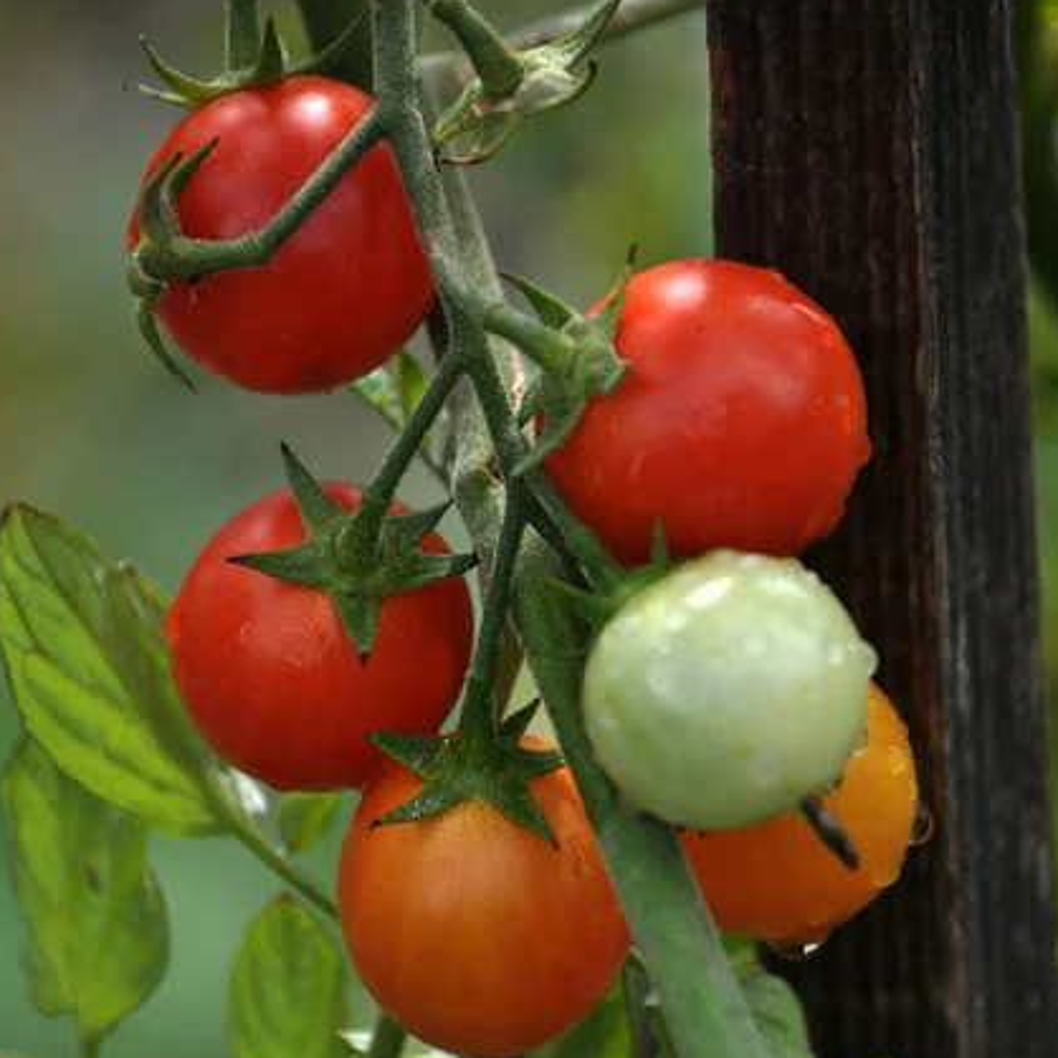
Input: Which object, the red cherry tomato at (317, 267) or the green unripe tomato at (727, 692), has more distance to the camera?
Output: red cherry tomato
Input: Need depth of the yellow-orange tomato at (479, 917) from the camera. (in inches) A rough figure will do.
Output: 11
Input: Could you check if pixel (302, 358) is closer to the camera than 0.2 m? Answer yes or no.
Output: no
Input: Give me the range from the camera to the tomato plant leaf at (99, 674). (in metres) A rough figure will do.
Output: 0.34
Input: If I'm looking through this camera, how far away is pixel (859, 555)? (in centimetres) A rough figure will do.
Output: 33
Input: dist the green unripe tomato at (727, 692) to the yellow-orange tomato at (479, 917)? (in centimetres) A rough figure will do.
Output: 5
